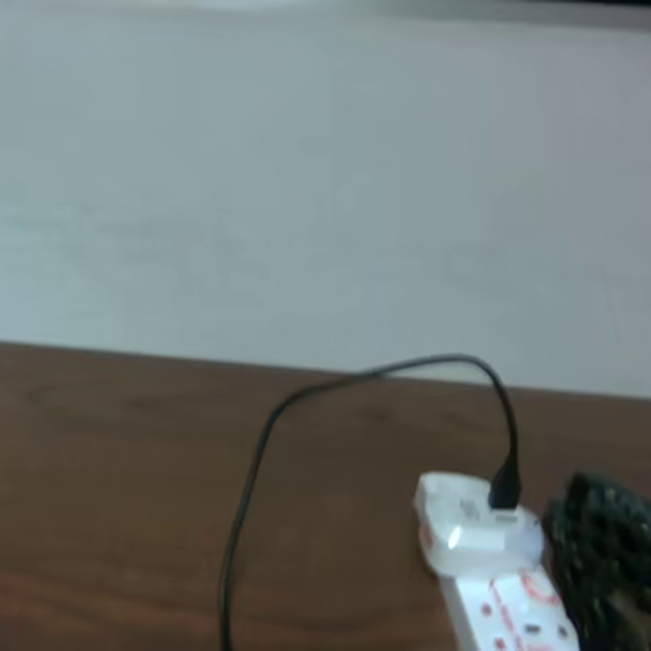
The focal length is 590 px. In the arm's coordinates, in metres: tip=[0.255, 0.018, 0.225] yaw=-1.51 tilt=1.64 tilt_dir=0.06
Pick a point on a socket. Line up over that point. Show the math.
Socket: at (492, 570)
Spot straight below the gripper: below the image
Offset right in the image ≈ 0.152 m
Offset up in the image ≈ 0.200 m
Image right, in the arm's axes = (cos(yaw), sin(yaw)) = (cos(-1.51), sin(-1.51)) = (0.061, -0.998)
Image up, in the arm's axes = (-sin(yaw), cos(yaw)) = (0.998, 0.061)
Move = offset right × image right + offset up × image up = 0.152 × (0.061, -0.998) + 0.200 × (0.998, 0.061) = (0.209, -0.139) m
Goal = tip + move = (0.255, 0.018) + (0.209, -0.139) = (0.464, -0.121) m
Length of the move = √(0.209² + (-0.139)²) = 0.251 m
Lined up already (within 0.02 m)? 0.251 ≥ 0.02, so no
